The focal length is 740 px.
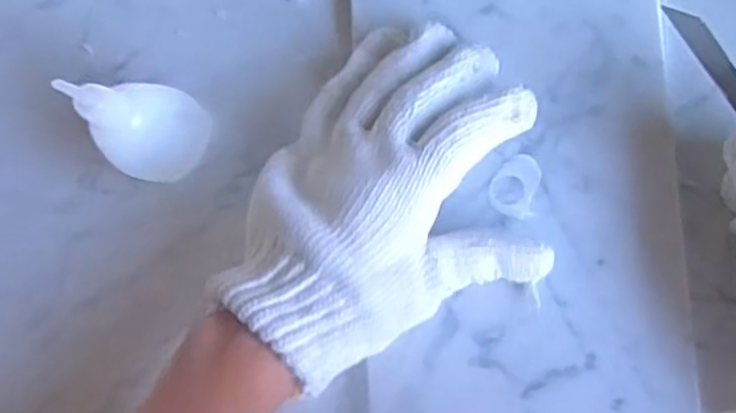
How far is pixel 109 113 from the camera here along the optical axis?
1.107 feet

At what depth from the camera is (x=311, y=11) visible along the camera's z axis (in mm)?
400

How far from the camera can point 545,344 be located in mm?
332

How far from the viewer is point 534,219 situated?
0.342 m

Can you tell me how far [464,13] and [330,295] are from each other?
15.8cm

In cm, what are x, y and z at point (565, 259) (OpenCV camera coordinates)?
(9.4, 2.5, 33.6)

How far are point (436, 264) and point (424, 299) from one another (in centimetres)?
1.6

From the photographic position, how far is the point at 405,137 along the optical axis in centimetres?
31.6

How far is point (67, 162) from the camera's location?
416 millimetres

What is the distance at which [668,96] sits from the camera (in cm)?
33.6

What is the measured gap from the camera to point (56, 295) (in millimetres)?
408

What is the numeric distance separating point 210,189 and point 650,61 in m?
0.228

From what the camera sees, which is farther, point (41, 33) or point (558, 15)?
point (41, 33)

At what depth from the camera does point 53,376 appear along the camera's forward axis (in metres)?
0.398

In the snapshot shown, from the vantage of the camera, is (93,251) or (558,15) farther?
(93,251)

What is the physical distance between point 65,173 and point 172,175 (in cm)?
6.8

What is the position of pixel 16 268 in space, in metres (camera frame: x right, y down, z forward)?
(-0.172, 0.033, 0.416)

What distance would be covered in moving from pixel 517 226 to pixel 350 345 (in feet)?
0.327

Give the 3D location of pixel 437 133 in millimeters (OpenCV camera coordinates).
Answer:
(31, -30, 311)
